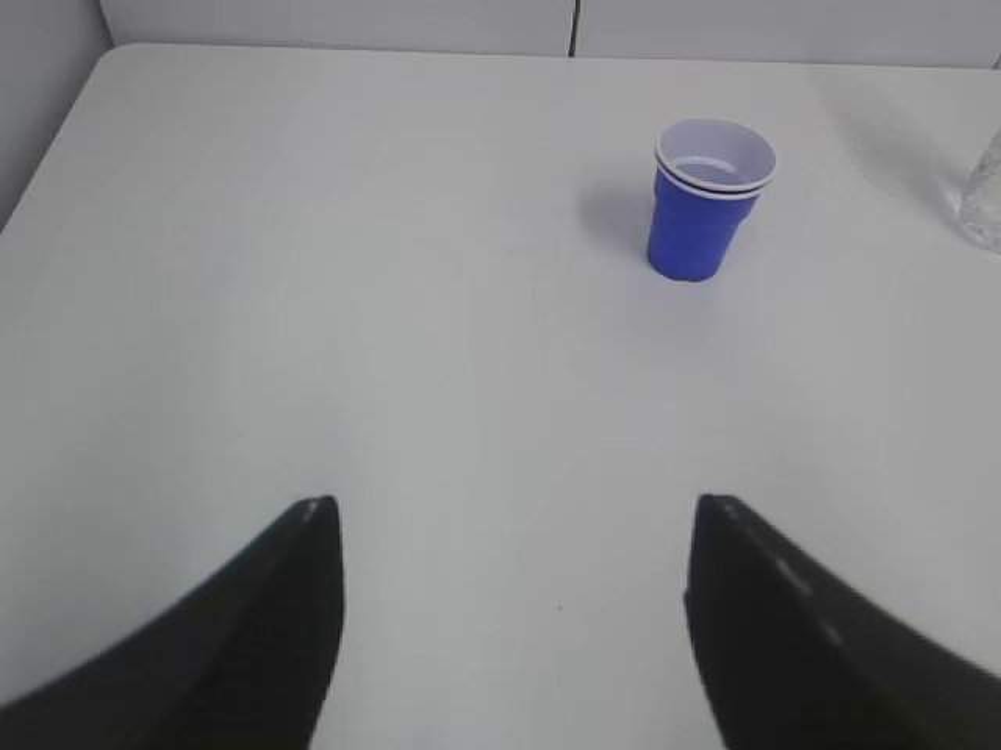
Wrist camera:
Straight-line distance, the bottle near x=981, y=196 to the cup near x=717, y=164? Approx. 205 mm
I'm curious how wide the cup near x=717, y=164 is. Approx. 60 mm
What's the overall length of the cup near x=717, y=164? Approx. 103 mm
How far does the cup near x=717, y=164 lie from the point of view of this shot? Approx. 507 mm
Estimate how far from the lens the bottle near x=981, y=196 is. Approx. 552 mm
